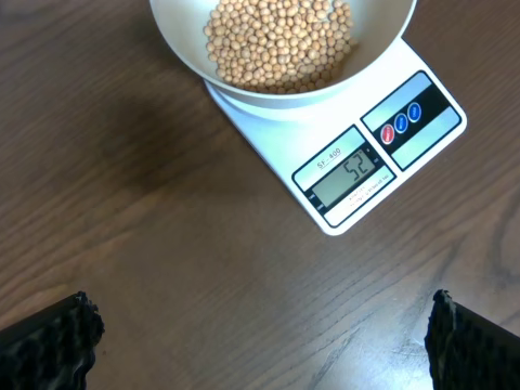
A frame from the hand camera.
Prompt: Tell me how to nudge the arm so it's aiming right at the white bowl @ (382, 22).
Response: Right by 0.080 m / up by 0.073 m.

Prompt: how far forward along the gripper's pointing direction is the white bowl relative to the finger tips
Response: 0.197 m.

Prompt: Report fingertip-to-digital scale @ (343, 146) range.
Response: 0.214 m.

